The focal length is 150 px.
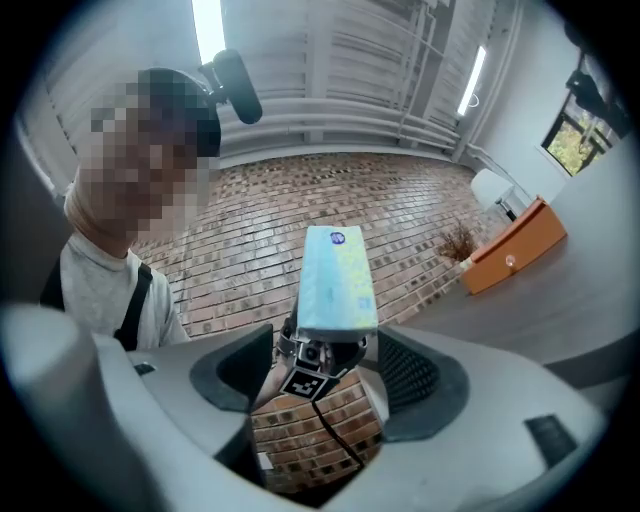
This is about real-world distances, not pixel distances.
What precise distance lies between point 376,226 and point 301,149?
3.950ft

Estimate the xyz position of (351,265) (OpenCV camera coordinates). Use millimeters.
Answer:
(32, 12, 158)

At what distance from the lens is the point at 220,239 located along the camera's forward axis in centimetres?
72.6

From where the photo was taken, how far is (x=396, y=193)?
1.100 metres

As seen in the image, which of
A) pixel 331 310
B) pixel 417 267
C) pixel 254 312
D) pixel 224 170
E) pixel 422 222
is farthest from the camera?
pixel 224 170

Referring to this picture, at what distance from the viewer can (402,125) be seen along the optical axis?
142.7cm

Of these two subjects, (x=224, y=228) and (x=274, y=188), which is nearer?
(x=224, y=228)

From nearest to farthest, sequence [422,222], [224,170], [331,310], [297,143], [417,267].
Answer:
[331,310]
[417,267]
[422,222]
[224,170]
[297,143]

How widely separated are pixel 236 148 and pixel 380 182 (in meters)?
1.685

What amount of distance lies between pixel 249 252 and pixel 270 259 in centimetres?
11.8

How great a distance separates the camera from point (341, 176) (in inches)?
45.28

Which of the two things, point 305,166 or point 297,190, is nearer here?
point 297,190

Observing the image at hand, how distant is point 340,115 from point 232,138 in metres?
1.076

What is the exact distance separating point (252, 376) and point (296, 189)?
42.39 inches

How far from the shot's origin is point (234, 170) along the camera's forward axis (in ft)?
3.679

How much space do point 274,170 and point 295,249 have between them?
82.7cm

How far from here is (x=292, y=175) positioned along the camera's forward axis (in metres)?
1.100

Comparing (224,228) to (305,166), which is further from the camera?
(305,166)

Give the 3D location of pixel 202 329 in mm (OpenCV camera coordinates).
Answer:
(-486, 309, 489)

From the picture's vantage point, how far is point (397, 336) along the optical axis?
0.069 metres

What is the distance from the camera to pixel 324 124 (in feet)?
4.197

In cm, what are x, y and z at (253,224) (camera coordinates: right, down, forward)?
(-37.7, -16.7, 79.7)

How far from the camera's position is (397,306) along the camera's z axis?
61.2cm
